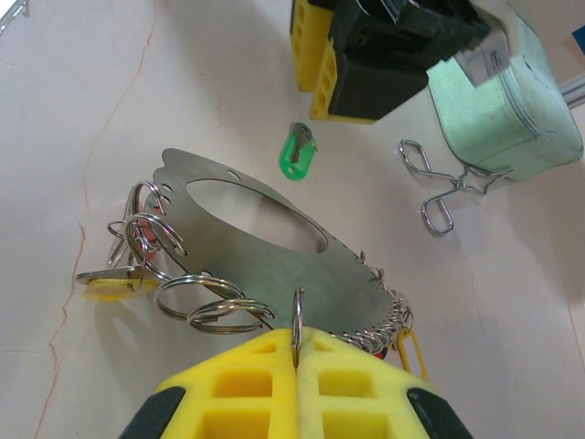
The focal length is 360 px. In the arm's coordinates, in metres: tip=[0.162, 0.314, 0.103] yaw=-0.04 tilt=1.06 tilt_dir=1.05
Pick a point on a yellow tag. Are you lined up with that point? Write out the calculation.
Yellow tag: pixel (409, 349)
Going straight down, the gripper lands at: (162, 359)
Gap right in the picture ≈ 0.183 m
Gap up in the picture ≈ 0.013 m
Picture right, in the arm's axes = (cos(yaw), sin(yaw)) = (cos(-0.04), sin(-0.04)) = (0.999, -0.040)
Picture up, in the arm's axes = (-sin(yaw), cos(yaw)) = (0.040, 0.999)
Move = gap right × picture right + gap up × picture up = 0.183 × (0.999, -0.040) + 0.013 × (0.040, 0.999) = (0.183, 0.006) m
New position = tip + move = (0.162, 0.314) + (0.183, 0.006) = (0.345, 0.320) m
Length of the move = √(0.183² + 0.006²) = 0.183 m
Lined up (within 0.02 m)? 0.183 ≥ 0.02, so no
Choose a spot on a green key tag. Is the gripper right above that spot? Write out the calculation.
Green key tag: pixel (299, 150)
Going straight down, the gripper lands at: (162, 359)
Gap right in the picture ≈ 0.076 m
Gap up in the picture ≈ 0.143 m
Picture right, in the arm's axes = (cos(yaw), sin(yaw)) = (cos(-0.04), sin(-0.04)) = (0.999, -0.040)
Picture up, in the arm's axes = (-sin(yaw), cos(yaw)) = (0.040, 0.999)
Move = gap right × picture right + gap up × picture up = 0.076 × (0.999, -0.040) + 0.143 × (0.040, 0.999) = (0.082, 0.140) m
New position = tip + move = (0.162, 0.314) + (0.082, 0.140) = (0.244, 0.454) m
Length of the move = √(0.082² + 0.140²) = 0.162 m
Lined up (within 0.02 m)? 0.162 ≥ 0.02, so no
